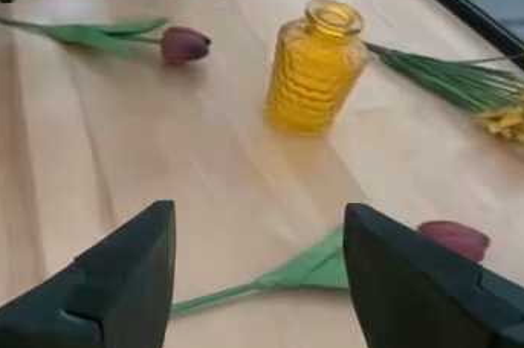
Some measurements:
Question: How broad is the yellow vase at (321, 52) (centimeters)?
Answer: Around 6.5 cm.

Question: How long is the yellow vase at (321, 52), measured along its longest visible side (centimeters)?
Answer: Around 10.8 cm.

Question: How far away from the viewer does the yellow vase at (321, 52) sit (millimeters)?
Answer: Around 369 mm.

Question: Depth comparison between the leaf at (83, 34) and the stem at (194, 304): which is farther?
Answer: The leaf.

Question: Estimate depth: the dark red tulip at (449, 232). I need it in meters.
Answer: Around 0.328 m.

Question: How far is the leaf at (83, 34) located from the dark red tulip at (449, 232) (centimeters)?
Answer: Around 34.3 cm.

